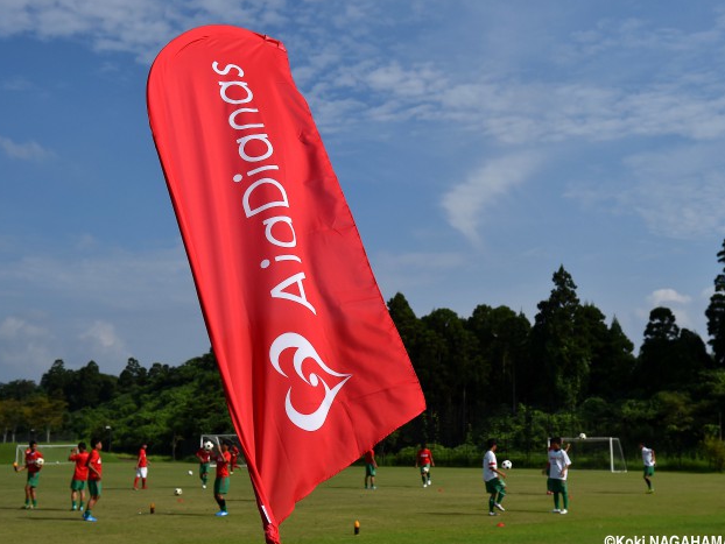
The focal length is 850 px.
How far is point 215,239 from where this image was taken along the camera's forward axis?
5.15m

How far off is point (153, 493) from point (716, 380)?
135 feet

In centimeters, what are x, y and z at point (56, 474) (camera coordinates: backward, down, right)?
(-4654, 1117, -1685)

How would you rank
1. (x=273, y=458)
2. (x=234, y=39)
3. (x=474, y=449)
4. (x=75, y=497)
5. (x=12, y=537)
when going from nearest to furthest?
(x=273, y=458) < (x=234, y=39) < (x=12, y=537) < (x=75, y=497) < (x=474, y=449)

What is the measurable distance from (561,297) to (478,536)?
178ft

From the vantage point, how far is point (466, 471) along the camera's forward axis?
168 ft

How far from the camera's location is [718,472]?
4661 centimetres

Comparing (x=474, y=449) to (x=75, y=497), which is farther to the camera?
(x=474, y=449)

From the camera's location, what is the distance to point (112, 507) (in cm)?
2401

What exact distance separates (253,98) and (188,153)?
871 millimetres

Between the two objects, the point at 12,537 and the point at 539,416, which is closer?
the point at 12,537

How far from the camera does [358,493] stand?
29557 mm

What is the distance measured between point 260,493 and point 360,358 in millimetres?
1163

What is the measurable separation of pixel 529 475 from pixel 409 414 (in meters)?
40.0

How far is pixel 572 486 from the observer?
32.8 m

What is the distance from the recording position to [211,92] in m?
5.70

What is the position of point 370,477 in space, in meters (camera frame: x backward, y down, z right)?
(-32.84, 7.96, 0.29)

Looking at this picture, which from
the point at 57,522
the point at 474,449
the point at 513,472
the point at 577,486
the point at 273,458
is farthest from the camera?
the point at 474,449

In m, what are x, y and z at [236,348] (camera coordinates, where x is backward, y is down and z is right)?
(-5.03, 0.46, -0.75)

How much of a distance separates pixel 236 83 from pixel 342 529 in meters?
13.5

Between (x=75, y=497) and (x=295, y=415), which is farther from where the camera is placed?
(x=75, y=497)

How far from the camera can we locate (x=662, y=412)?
56643 mm

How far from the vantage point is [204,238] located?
201 inches
